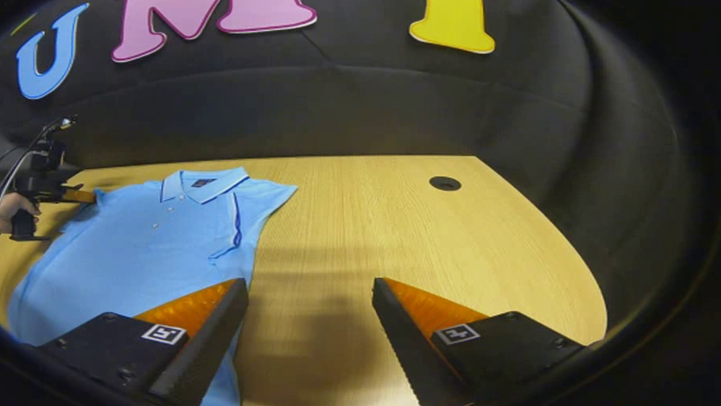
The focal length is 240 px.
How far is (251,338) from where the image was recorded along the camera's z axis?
16.7 cm

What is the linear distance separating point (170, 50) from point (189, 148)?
290mm

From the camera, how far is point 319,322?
0.194 meters

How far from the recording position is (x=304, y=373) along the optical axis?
0.473 ft

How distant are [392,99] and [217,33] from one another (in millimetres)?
362

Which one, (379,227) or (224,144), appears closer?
(379,227)

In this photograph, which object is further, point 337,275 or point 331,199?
point 331,199

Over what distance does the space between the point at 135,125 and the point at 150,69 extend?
0.598 ft

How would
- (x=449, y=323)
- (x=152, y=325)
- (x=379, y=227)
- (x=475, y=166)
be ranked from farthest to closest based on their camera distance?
(x=475, y=166) > (x=379, y=227) > (x=449, y=323) > (x=152, y=325)

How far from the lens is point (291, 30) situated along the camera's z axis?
11.09 inches

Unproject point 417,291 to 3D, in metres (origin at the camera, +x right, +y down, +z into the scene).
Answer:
(0.037, 0.059, 0.132)

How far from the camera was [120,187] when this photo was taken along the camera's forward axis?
344 mm

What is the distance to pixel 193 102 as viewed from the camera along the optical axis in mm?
352

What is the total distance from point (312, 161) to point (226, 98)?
0.238 meters

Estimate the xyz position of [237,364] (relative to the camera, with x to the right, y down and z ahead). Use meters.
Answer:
(-0.093, 0.163, 0.137)

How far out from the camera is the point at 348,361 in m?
0.160

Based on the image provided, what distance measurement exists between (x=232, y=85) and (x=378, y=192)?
35.1 centimetres

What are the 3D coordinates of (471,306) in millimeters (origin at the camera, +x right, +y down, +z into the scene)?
(128, 123, 211)

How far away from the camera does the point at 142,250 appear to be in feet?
0.732

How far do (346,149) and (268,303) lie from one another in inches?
16.00

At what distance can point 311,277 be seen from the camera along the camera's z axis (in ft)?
0.796

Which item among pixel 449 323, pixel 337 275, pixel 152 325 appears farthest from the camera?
pixel 337 275
